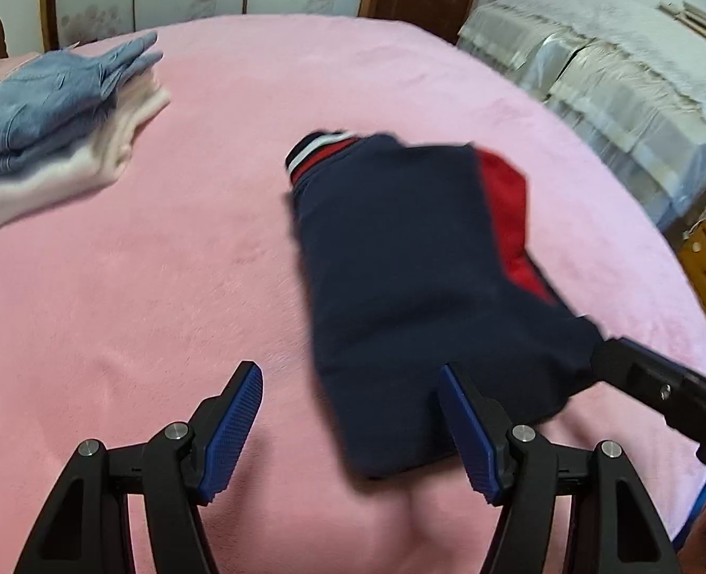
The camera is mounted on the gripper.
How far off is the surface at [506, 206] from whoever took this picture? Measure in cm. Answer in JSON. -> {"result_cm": 18.6}
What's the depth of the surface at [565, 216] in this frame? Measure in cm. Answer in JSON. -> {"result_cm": 31.7}
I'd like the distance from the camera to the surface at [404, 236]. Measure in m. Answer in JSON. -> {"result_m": 0.166}
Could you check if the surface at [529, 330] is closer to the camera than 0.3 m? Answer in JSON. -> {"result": true}
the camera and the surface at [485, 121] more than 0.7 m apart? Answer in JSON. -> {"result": false}
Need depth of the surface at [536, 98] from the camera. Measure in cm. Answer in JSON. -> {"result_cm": 104.5}
